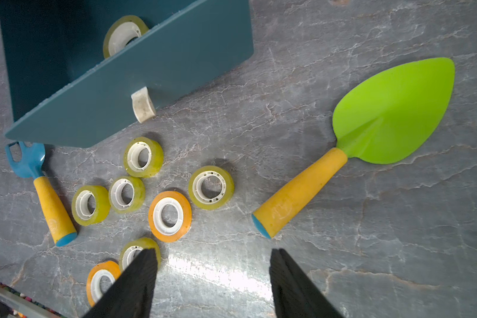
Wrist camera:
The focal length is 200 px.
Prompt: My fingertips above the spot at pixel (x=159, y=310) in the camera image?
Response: yes

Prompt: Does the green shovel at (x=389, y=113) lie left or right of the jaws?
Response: right

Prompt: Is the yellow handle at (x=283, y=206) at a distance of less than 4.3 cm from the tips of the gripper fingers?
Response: no

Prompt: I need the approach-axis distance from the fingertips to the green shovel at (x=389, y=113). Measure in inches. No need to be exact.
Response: 5 in

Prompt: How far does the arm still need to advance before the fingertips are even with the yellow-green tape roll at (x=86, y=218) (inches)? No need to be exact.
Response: 5 in

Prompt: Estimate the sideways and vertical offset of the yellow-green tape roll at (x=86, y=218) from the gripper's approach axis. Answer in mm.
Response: 164 mm to the left, 104 mm down

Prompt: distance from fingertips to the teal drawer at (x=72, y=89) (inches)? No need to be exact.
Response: 5 in

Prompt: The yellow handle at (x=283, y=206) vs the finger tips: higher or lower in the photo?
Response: higher

